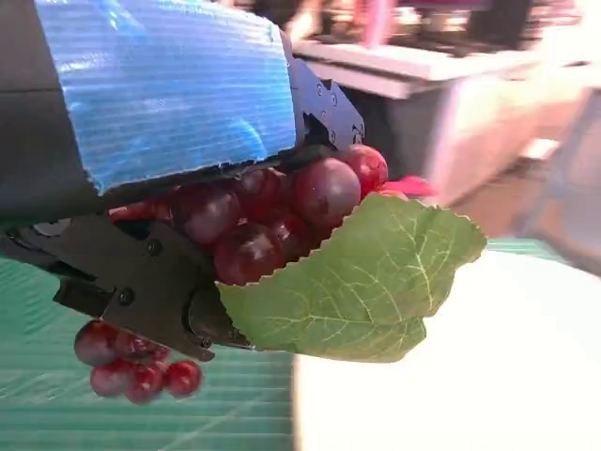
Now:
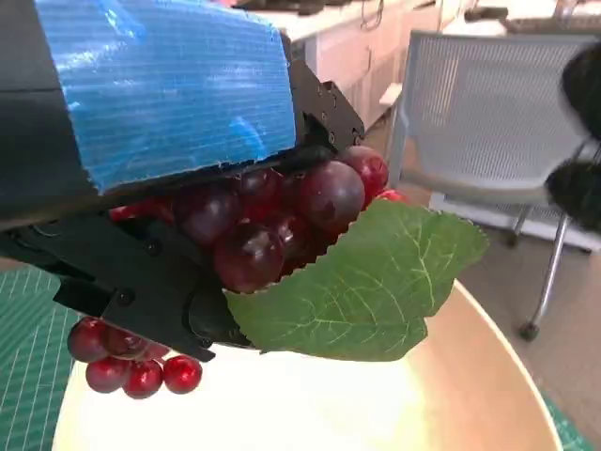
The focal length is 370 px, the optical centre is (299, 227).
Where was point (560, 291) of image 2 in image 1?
out of view
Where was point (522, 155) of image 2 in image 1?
out of view
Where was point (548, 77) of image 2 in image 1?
out of view
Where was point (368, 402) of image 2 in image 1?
out of view
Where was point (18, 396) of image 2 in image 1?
hidden
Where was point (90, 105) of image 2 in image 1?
on the gripper
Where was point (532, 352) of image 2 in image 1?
out of view
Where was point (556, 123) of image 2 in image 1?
out of view
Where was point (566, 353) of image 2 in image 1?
out of view
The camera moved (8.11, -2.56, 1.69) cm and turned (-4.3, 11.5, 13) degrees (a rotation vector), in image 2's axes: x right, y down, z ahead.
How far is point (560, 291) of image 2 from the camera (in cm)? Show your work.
Match in image 1: out of view, so can't triangulate
Depth by eye ≈ 118.9 cm
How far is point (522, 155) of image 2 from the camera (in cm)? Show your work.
Match in image 1: out of view, so can't triangulate
Depth by eye ≈ 94.0 cm
